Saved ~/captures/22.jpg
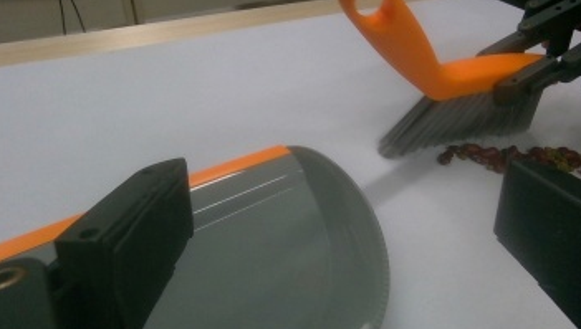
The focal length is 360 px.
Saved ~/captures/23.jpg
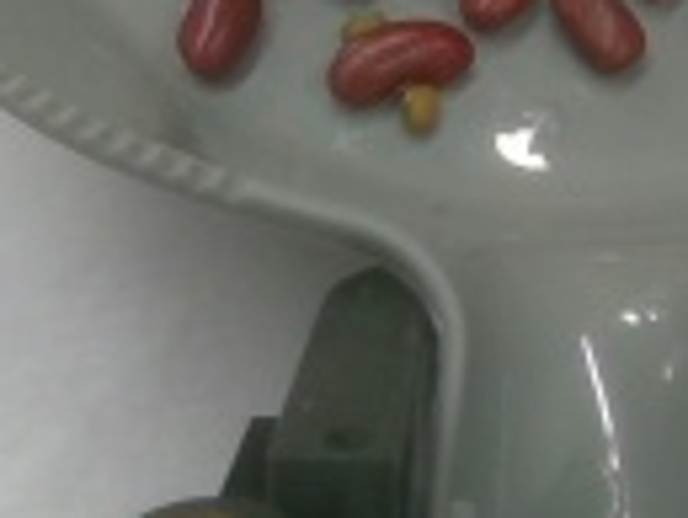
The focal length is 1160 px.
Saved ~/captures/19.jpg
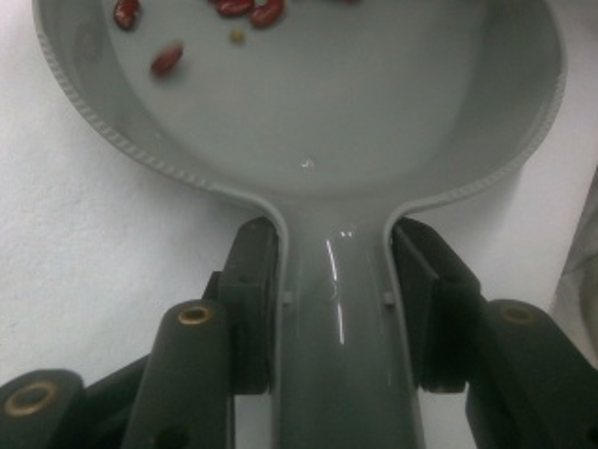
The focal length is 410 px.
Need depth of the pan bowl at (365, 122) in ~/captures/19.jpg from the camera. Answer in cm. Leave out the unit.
15.5
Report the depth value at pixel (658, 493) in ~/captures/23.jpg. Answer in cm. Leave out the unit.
8.0
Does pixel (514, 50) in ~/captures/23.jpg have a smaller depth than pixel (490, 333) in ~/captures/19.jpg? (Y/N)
N.
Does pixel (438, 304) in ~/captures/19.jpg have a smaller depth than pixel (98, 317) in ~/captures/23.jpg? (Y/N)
Y.
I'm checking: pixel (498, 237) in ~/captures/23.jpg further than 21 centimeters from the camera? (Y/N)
N.
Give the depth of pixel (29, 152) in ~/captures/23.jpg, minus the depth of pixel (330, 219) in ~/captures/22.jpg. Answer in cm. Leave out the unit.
-4.7
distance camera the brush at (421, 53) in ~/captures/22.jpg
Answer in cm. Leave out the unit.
19.2
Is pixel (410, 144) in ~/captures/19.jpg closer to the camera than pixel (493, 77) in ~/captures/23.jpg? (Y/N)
N.
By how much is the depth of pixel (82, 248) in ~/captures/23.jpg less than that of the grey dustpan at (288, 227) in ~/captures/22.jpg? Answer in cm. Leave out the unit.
5.2
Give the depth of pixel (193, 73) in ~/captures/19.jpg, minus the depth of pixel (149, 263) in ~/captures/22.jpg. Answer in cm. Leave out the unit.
7.8
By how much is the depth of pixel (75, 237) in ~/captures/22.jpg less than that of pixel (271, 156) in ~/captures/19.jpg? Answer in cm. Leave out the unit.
7.8
